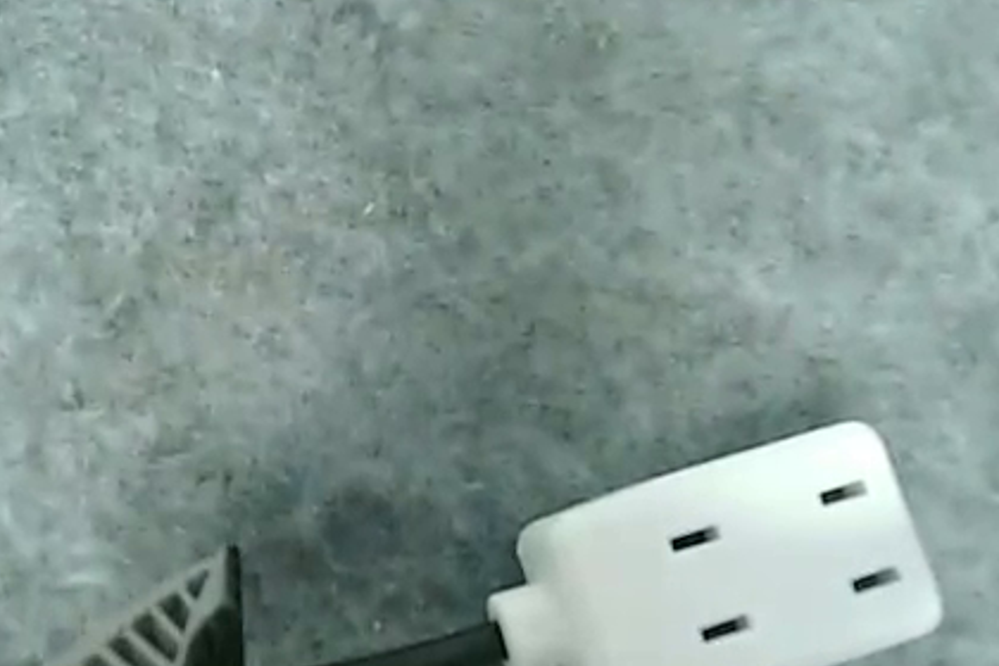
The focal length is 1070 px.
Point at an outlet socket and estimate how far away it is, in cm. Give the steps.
Location: (714, 572)
Endpoints: (506, 651), (913, 516)
Apparent span = √((913 - 506)² + (651 - 516)²) = 429 px
True span ≈ 5.7 cm
Depth = focal length × true span / apparent span = 1070 × 5.7 / 429 = 14.2 cm
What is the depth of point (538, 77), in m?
0.171
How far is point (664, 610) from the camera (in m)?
0.138
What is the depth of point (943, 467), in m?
0.167
